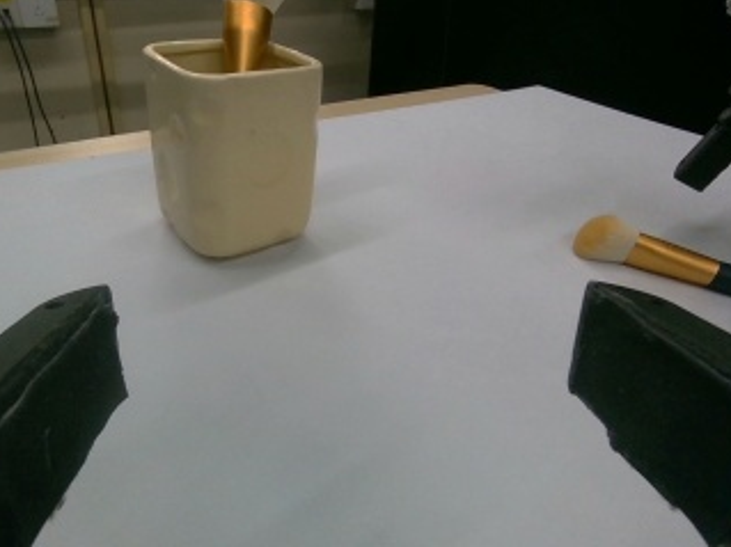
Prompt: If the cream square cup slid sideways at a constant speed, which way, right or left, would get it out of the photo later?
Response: right

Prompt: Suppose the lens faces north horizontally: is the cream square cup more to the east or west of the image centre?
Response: west

